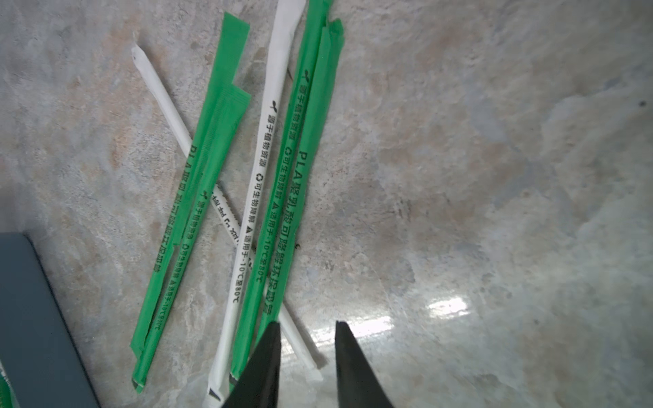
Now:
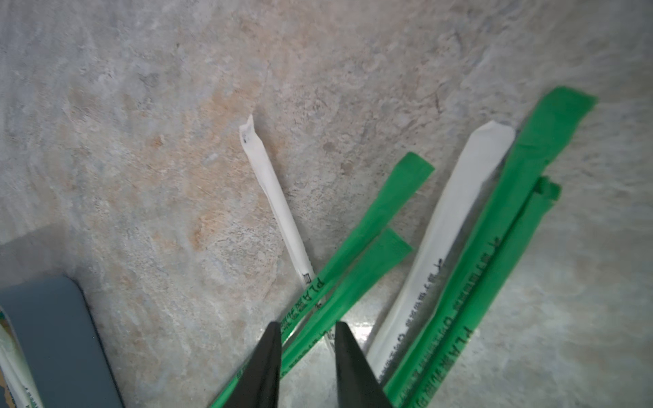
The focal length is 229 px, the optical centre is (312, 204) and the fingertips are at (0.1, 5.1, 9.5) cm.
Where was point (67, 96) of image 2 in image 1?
[6, 66]
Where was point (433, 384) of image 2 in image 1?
[287, 210]
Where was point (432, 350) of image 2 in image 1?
[282, 179]
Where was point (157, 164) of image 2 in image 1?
[78, 102]
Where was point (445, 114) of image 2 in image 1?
out of view
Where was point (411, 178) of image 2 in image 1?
[236, 38]
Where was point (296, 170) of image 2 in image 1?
[175, 72]
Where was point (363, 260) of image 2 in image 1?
[221, 119]
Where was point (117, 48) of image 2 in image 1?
[39, 14]
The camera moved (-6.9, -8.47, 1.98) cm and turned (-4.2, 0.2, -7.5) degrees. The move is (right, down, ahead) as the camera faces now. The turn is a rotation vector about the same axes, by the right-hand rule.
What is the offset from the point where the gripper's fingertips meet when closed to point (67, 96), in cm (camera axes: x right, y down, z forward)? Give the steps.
In image 1: (6, 66)
Lens distortion: small
Without the rotation = (6, 66) rotated by (4.2, -0.2, 7.5) degrees = (10, -1)
Parallax in y = -1 - 96 = -97 px
Pixels from centre = -1 - 204 = -205 px
Depth = (focal length · move down - pixels from centre · move ahead) / parallax = (229 · (-8.47) - (-205) · 1.98) / (-97) = (-1939.63 - (-405.9)) / (-97) = -1533.73 / (-97) = 15.8 cm
Right of the camera ≈ -17.0 cm
Down from the camera ≈ -7.0 cm
Offset = (right, down, depth) - fingertips = (-17.0, -7.0, 15.8) - (0.1, 5.1, 9.5) = (-17.1, -12.1, 6.3) cm
Would the fingertips close on that exact spot? no
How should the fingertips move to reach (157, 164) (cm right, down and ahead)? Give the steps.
In image 1: (78, 102)
Lens distortion: small
Without the rotation = (78, 102) rotated by (4.2, -0.2, 7.5) degrees = (84, 49)
Parallax in y = 49 - 164 = -115 px
Pixels from centre = 49 - 204 = -155 px
Depth = (focal length · move down - pixels from centre · move ahead) / parallax = (229 · (-8.47) - (-155) · 1.98) / (-115) = (-1939.63 - (-306.9)) / (-115) = -1632.73 / (-115) = 14.2 cm
Right of the camera ≈ -9.6 cm
Down from the camera ≈ -2.3 cm
Offset = (right, down, depth) - fingertips = (-9.6, -2.3, 14.2) - (0.1, 5.1, 9.5) = (-9.7, -7.4, 4.7) cm
Would the fingertips close on that exact spot? no
